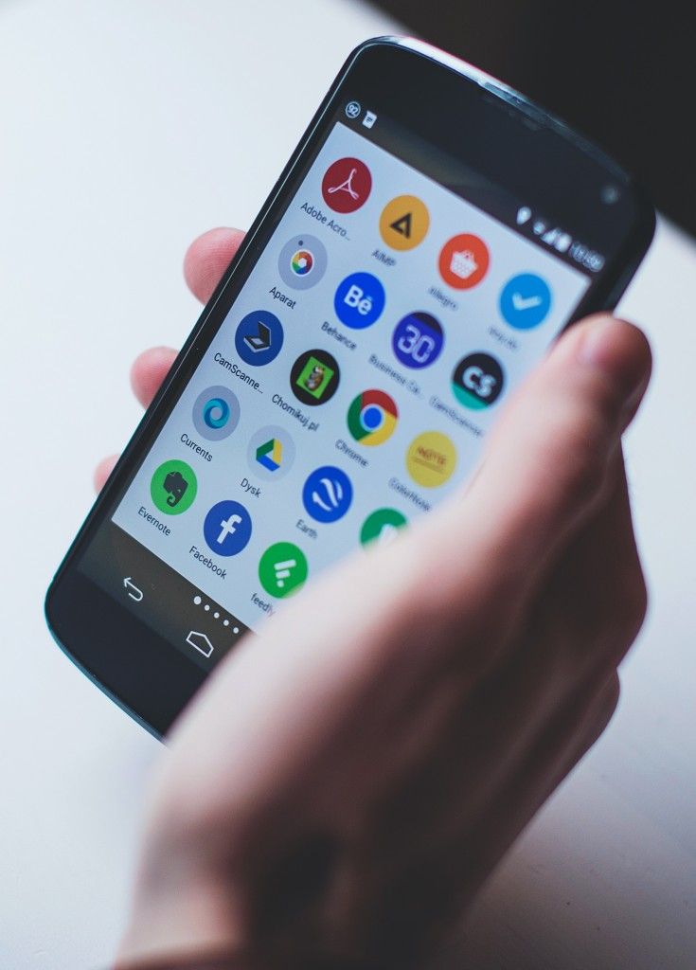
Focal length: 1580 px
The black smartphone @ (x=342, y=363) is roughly 5.8 cm across.
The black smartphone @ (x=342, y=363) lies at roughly 29.3 cm from the camera.
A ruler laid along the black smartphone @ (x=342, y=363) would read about 13.4 cm.
